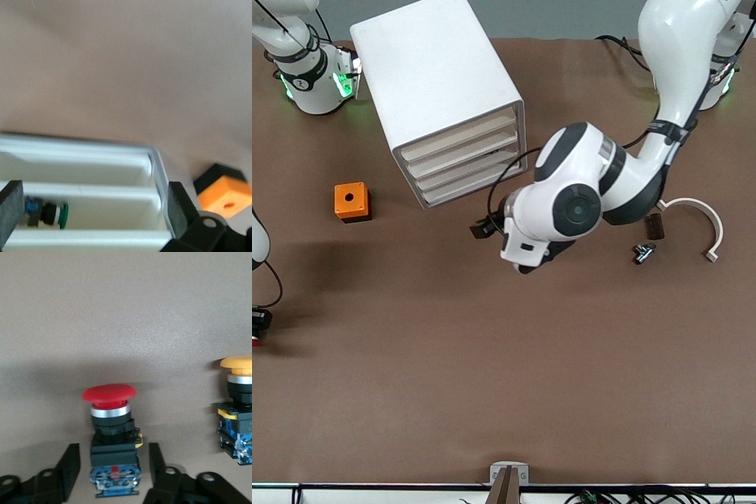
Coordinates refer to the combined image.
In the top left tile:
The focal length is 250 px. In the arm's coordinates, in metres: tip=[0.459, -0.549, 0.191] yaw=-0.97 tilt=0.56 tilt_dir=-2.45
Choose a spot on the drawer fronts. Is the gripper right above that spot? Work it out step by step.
Drawer fronts: pixel (74, 195)
Going straight down, the gripper lands at: (93, 59)
Error right in the picture ~ -0.038 m
Error up in the picture ~ -0.168 m
Picture right, in the arm's axes = (cos(yaw), sin(yaw)) = (cos(-0.97), sin(-0.97)) = (0.565, -0.825)
Picture up, in the arm's axes = (-sin(yaw), cos(yaw)) = (0.825, 0.565)
Move = error right * picture right + error up * picture up = -0.038 * (0.565, -0.825) + (-0.168) * (0.825, 0.565) = (-0.160, -0.064) m
Goal = tip + move = (0.459, -0.549) + (-0.160, -0.064) = (0.299, -0.613) m
Length of the move = sqrt((-0.160)**2 + (-0.064)**2) = 0.172 m
Lined up (within 0.02 m)? 0.172 >= 0.02, so no
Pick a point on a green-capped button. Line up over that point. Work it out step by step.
Green-capped button: pixel (48, 213)
Going straight down, the gripper lands at: (93, 59)
Error right in the picture ~ -0.075 m
Error up in the picture ~ -0.187 m
Picture right, in the arm's axes = (cos(yaw), sin(yaw)) = (cos(-0.97), sin(-0.97)) = (0.565, -0.825)
Picture up, in the arm's axes = (-sin(yaw), cos(yaw)) = (0.825, 0.565)
Move = error right * picture right + error up * picture up = -0.075 * (0.565, -0.825) + (-0.187) * (0.825, 0.565) = (-0.197, -0.044) m
Goal = tip + move = (0.459, -0.549) + (-0.197, -0.044) = (0.262, -0.593) m
Length of the move = sqrt((-0.197)**2 + (-0.044)**2) = 0.202 m
Lined up to begin with (within 0.02 m)? 0.202 >= 0.02, so no
